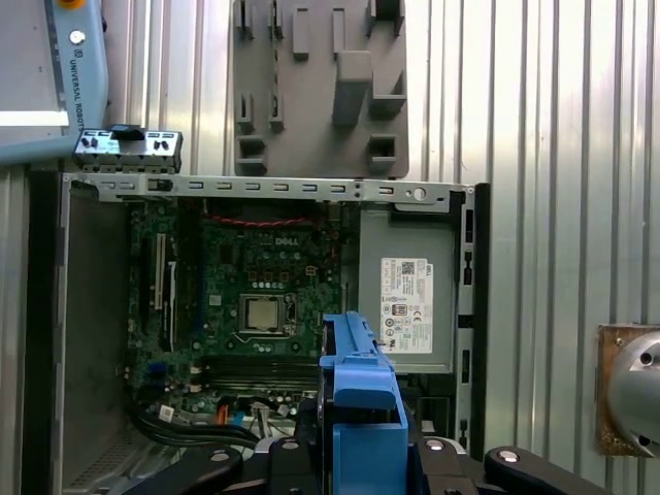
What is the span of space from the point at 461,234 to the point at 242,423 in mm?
305

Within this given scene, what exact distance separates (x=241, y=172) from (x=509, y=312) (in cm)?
36.4

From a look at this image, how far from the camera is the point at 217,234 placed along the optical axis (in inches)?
18.47

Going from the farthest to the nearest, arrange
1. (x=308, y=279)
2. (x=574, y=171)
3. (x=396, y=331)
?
1. (x=574, y=171)
2. (x=308, y=279)
3. (x=396, y=331)

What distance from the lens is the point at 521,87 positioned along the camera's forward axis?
1.638 ft

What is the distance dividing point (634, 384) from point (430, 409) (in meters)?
0.285

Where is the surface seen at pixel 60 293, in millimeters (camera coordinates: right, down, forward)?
(-211, 32, 315)

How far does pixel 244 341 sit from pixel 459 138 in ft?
1.154

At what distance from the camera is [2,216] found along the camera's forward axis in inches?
18.88

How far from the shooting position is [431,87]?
0.495m

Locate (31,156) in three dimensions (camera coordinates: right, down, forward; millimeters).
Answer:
(-338, -109, 456)

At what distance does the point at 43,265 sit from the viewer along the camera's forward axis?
12.24 inches

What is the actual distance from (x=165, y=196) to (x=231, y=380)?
9.40 inches

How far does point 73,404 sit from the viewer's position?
35.2cm

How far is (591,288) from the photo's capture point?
1.633 ft

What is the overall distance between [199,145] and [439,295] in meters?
0.331

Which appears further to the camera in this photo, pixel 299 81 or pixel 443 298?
pixel 299 81

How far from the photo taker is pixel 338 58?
1.141 ft

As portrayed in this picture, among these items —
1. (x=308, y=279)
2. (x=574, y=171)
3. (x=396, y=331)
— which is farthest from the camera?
(x=574, y=171)

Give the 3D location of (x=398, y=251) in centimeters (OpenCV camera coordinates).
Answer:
(5.5, -0.1, 33.3)

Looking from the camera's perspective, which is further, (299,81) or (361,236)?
(299,81)

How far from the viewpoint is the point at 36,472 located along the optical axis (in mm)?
310

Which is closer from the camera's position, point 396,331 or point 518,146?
point 396,331
